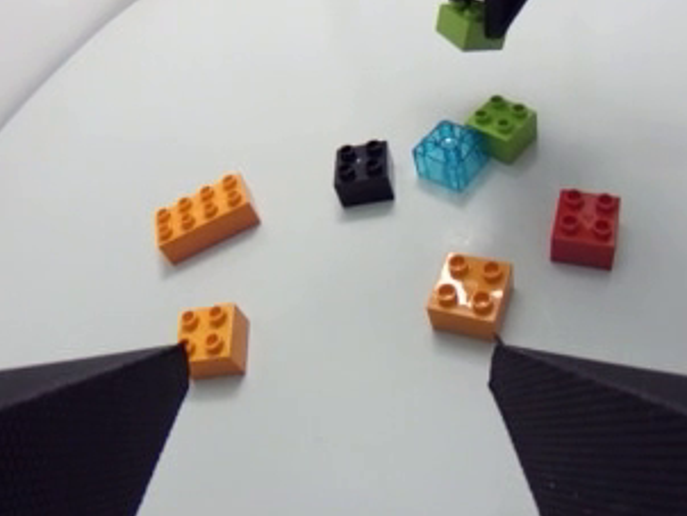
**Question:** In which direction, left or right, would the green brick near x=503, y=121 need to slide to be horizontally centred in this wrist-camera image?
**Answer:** left

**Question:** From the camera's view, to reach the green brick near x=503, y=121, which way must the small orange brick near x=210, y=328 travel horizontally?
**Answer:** right

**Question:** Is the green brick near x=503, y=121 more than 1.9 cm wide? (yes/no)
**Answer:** yes

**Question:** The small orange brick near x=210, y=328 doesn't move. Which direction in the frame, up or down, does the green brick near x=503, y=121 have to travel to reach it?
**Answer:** down

